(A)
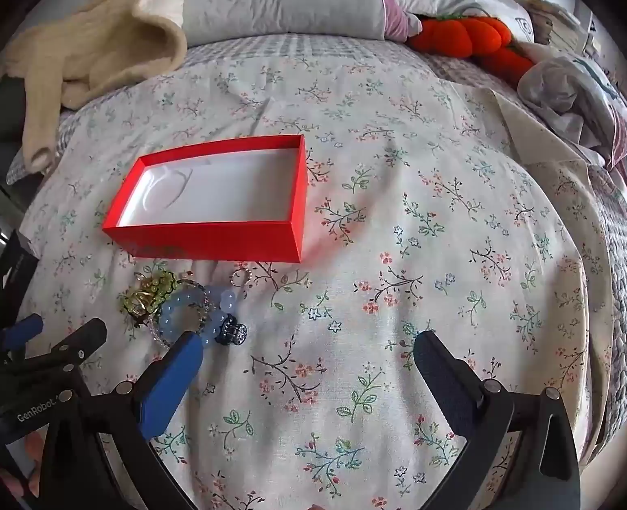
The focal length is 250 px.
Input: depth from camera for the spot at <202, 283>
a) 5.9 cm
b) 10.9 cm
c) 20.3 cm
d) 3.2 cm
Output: c
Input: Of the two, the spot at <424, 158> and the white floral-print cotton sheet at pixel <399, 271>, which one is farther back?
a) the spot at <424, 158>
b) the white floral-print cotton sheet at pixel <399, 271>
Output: a
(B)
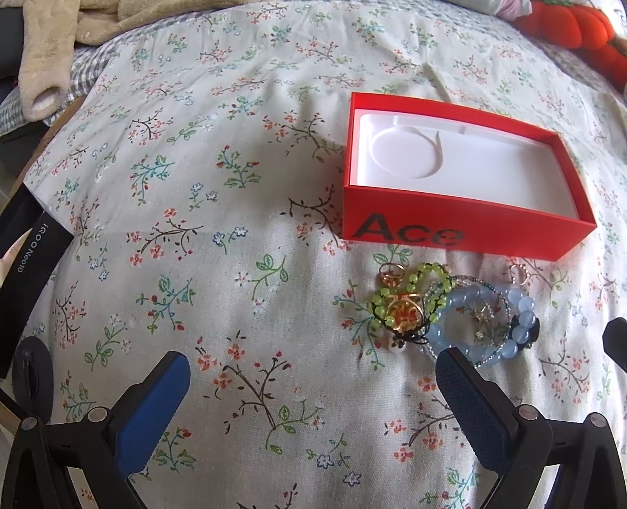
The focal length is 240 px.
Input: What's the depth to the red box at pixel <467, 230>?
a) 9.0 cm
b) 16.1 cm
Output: b
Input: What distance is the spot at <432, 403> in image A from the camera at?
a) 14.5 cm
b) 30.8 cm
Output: a
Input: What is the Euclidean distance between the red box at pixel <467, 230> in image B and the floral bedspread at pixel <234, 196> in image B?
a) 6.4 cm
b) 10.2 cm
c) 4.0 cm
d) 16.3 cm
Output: d
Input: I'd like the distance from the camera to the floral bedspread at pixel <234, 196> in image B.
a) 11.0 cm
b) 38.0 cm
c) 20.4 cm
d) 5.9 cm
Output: c
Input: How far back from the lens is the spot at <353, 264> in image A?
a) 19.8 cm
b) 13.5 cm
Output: a
